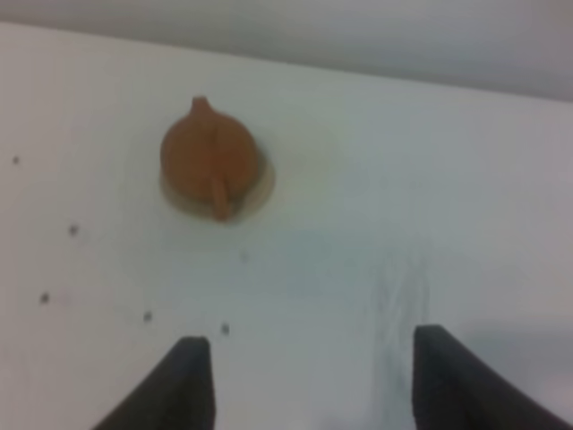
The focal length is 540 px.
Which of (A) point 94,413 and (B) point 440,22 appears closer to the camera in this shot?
(A) point 94,413

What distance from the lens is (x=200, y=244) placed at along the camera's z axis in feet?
1.656

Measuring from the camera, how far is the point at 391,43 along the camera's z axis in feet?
2.134

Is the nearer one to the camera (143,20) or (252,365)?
(252,365)

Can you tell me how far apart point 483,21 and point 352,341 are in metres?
0.387

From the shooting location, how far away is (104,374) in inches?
17.12

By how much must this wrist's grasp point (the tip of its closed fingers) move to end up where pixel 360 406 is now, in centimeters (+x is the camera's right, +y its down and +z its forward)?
(5.4, 11.8, 30.8)

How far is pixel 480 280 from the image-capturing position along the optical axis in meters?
0.497

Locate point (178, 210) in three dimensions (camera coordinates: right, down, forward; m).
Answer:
(-0.105, -0.006, 0.524)

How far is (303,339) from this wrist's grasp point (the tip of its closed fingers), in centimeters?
34.5

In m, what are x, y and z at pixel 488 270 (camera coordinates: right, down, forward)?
(0.183, 0.050, 0.503)

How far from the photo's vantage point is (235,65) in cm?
64.8

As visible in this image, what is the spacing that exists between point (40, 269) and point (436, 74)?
0.498 m

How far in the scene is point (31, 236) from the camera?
1.646ft

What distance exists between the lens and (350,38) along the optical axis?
65.3 cm

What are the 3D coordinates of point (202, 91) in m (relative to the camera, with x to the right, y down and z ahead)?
(-0.097, -0.141, 0.620)

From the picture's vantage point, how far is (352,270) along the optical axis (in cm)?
49.6

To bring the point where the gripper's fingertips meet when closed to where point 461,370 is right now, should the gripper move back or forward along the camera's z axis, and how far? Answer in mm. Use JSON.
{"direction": "back", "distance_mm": 26}

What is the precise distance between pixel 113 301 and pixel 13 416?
0.365 ft

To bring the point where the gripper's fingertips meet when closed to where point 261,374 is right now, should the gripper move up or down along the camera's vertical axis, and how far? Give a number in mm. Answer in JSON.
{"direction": "down", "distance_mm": 97}

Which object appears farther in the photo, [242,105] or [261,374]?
[242,105]

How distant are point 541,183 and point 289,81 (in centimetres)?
29.4

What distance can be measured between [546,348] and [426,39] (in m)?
0.365

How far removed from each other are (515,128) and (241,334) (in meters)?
0.381

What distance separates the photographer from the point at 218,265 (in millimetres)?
493
